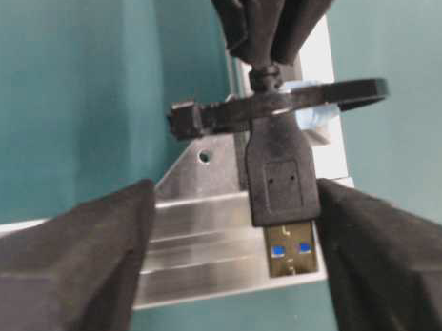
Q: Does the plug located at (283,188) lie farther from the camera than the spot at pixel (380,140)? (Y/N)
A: N
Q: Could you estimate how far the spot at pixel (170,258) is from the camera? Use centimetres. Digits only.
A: 17.8
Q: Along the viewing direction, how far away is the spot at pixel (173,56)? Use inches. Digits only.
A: 8.2
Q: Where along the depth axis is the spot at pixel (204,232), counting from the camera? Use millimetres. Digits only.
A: 179
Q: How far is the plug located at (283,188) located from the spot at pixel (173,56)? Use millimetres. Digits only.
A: 87
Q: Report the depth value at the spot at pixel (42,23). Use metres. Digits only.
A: 0.203
